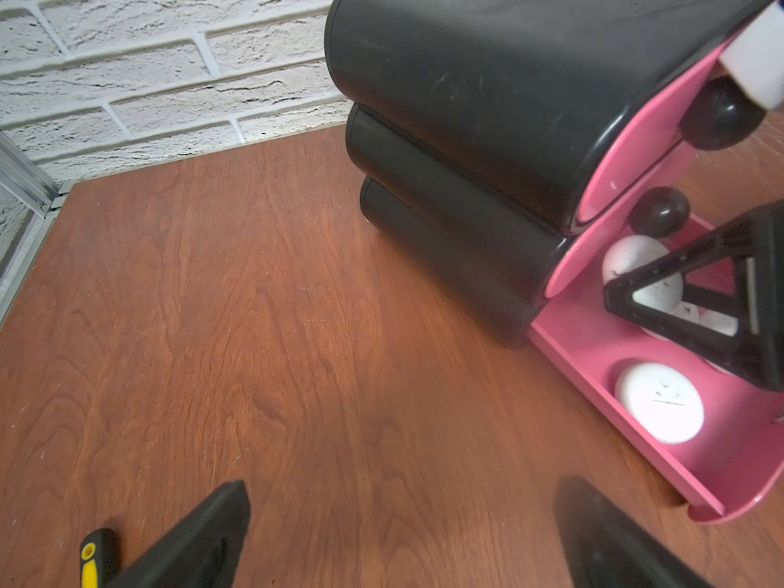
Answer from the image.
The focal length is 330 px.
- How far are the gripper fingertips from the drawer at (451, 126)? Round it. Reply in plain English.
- Looks like 15 centimeters.
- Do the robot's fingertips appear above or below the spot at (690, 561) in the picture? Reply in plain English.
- The robot's fingertips appear above the spot at (690, 561) in the picture.
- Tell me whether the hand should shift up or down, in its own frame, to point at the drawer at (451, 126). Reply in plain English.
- The gripper should go up.
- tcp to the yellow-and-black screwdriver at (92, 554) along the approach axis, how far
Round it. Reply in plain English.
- 5 centimeters along the approach axis.
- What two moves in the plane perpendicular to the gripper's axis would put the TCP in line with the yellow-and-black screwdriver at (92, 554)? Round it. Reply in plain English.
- Shift 19 centimeters left and 14 centimeters down.
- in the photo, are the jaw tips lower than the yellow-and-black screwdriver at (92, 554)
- No.
